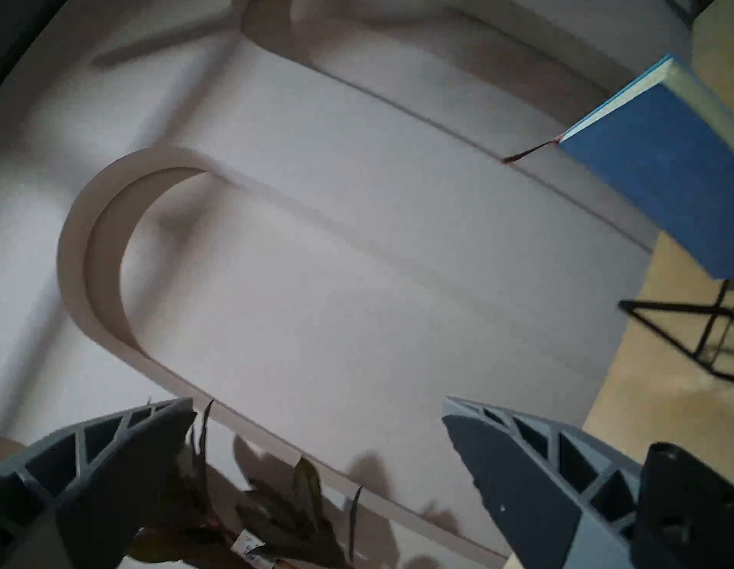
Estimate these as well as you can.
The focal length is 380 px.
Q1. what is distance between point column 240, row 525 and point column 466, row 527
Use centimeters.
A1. 85.3 centimeters or so.

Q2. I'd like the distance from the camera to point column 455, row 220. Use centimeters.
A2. It's about 134.8 centimeters away.

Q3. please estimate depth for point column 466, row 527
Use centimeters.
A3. Looks like 135.8 centimeters.

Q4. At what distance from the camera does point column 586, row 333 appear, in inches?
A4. Depth: 52.5 inches.

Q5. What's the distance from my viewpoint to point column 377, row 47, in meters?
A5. Its depth is about 1.652 meters.

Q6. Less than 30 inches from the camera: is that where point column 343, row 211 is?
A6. No.

